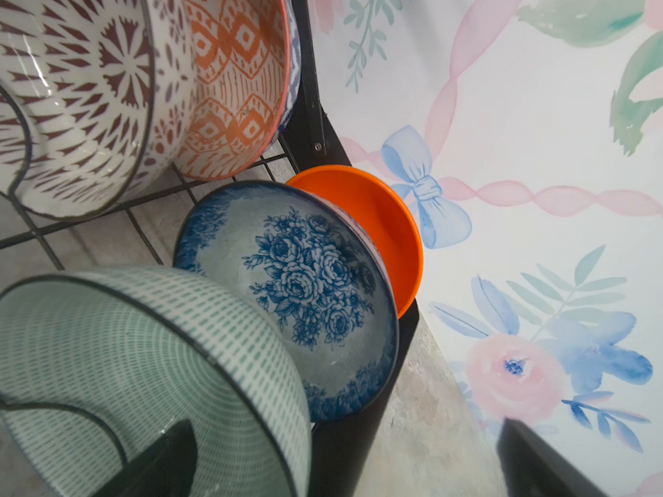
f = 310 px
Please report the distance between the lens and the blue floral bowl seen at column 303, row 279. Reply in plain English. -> The distance between the lens and the blue floral bowl seen at column 303, row 279 is 0.195 m.
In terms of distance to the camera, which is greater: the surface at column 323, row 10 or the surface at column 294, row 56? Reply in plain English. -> In terms of distance to the camera, between the surface at column 323, row 10 and the surface at column 294, row 56 the larger belongs to the surface at column 323, row 10.
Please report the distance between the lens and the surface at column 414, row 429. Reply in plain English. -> The distance from the camera to the surface at column 414, row 429 is 0.326 m.
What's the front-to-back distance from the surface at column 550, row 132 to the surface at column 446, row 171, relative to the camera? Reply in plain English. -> The depth gap between the surface at column 550, row 132 and the farther surface at column 446, row 171 is 0.056 m.
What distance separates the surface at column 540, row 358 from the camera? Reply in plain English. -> The surface at column 540, row 358 is at a depth of 0.380 m.
